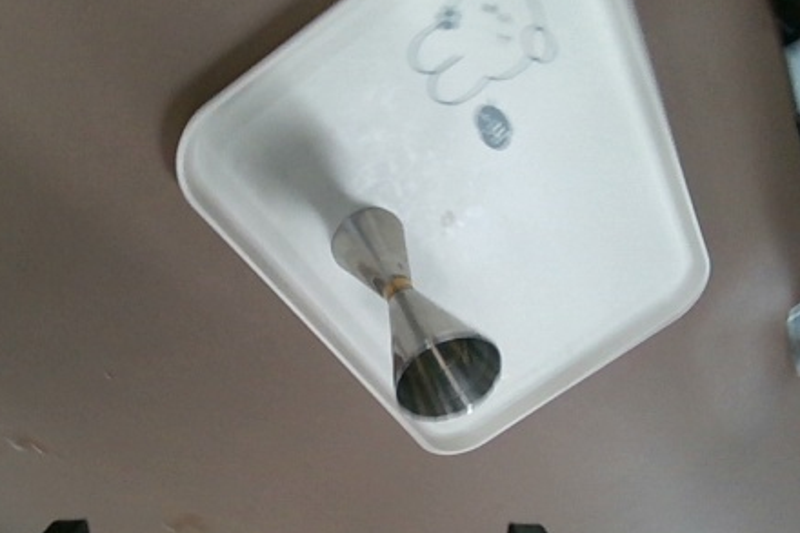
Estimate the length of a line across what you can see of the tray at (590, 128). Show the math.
True size ≈ 22.8 cm
Opposite edges: (301, 319), (645, 54)
Size in pixels = √((645 - 301)² + (319 - 54)²) = 434 px
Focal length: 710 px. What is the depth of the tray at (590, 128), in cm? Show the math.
Distance = focal length · true size / size in pixels = 710 · 22.8 / 434 = 37.3 cm
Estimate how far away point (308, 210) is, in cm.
36.3
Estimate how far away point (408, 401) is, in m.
0.29
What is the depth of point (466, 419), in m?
0.49
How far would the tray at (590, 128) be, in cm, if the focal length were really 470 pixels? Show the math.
Distance = focal length · true size / size in pixels = 470 · 22.8 / 434 = 24.7 cm
